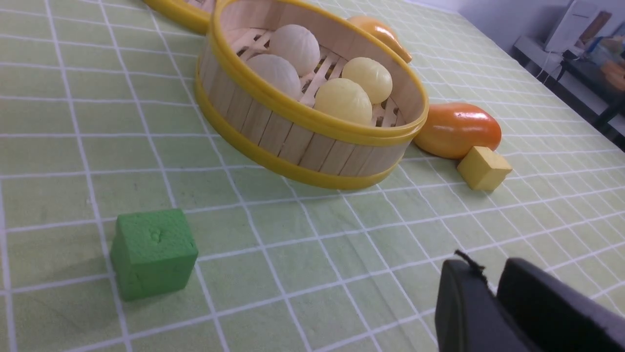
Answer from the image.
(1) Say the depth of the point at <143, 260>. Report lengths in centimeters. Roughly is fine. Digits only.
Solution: 22
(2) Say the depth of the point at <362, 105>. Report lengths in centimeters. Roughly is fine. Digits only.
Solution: 38
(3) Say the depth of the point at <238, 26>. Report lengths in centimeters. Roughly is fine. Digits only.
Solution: 44
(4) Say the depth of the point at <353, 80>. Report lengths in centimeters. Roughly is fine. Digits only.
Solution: 43
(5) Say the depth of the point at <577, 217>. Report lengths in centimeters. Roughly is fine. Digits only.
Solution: 52
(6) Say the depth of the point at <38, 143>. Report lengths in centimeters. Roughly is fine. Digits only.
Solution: 29
